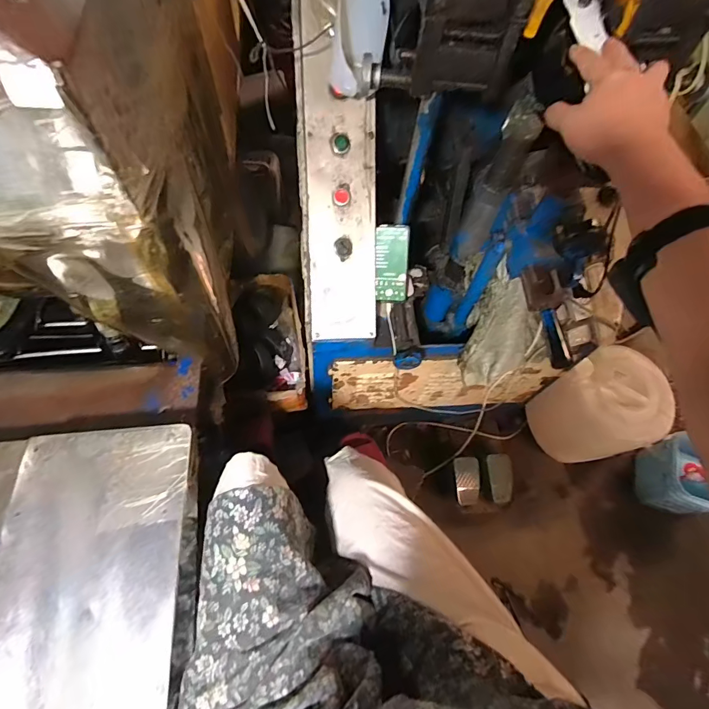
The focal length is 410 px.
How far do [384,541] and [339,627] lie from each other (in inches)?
4.71

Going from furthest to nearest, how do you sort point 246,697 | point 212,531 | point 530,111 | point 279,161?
point 279,161 → point 530,111 → point 212,531 → point 246,697

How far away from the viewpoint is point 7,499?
21.30 inches

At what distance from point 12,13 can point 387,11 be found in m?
0.53

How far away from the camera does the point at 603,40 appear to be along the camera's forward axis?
44.9 cm

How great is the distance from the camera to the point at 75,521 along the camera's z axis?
0.53 metres

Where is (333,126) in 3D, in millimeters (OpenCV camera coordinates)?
(-38, -404, 731)

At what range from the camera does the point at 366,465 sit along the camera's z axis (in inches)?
28.66

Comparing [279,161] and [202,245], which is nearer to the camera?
[202,245]

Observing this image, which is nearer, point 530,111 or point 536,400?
point 530,111

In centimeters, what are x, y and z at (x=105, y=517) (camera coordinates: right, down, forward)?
(-32.2, 21.1, 53.5)

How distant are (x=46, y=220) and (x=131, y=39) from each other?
0.19 meters

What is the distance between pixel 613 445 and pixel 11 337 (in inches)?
60.19

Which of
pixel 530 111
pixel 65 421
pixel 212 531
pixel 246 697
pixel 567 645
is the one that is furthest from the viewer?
pixel 567 645

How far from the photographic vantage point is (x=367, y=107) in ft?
2.41

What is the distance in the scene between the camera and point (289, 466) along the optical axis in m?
1.38

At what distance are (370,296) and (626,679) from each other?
1.28m

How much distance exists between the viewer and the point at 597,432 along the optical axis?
4.156 feet

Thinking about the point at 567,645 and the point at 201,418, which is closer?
the point at 201,418

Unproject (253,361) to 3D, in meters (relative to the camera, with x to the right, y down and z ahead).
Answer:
(-0.259, 0.019, 1.059)

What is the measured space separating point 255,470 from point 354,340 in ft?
1.22

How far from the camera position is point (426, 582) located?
530 millimetres

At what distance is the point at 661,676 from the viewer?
113.4 centimetres
